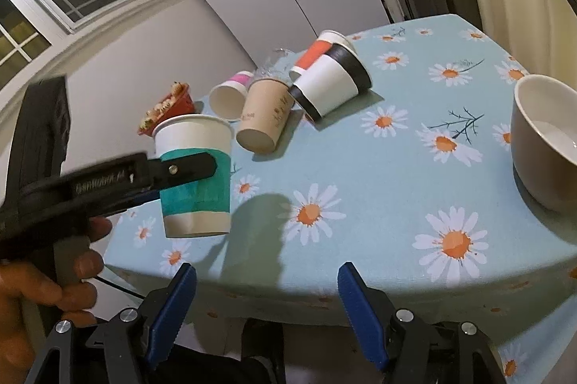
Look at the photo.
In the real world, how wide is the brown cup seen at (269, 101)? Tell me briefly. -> About 2.2 in.
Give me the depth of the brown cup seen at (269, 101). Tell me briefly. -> 11.3 in.
